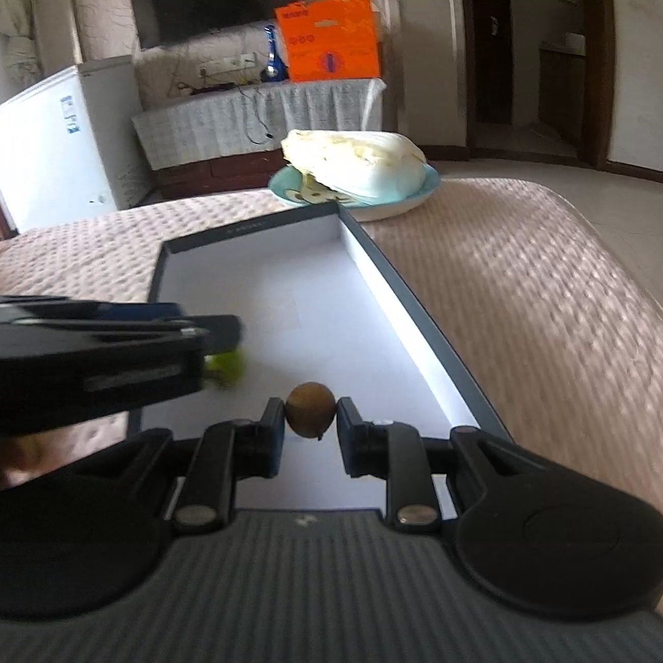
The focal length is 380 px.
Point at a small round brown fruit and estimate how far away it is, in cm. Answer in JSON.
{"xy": [310, 416], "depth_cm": 13.2}
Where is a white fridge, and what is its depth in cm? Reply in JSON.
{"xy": [47, 148], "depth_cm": 144.8}
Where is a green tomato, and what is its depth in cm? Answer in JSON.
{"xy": [228, 370], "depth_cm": 23.8}
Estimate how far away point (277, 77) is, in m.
1.629
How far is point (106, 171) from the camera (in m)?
1.562
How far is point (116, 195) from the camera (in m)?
1.668
